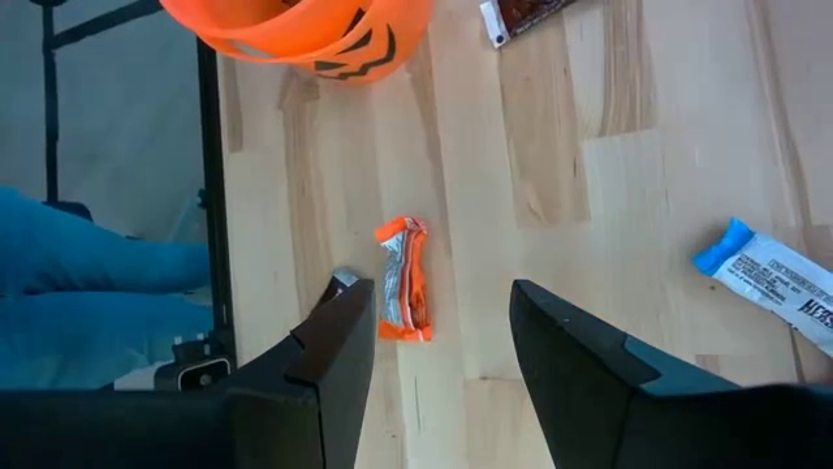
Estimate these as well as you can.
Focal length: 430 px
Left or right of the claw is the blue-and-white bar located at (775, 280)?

right

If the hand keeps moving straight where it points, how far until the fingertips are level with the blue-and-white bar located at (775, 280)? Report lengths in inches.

3.5 inches

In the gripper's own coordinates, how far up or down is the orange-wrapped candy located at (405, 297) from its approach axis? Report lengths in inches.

down 3.1 inches

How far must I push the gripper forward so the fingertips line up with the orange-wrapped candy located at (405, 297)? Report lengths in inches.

5.6 inches

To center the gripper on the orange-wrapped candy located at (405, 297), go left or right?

left

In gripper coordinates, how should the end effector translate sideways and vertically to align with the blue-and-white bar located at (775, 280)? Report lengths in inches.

right 6.5 inches and down 1.5 inches

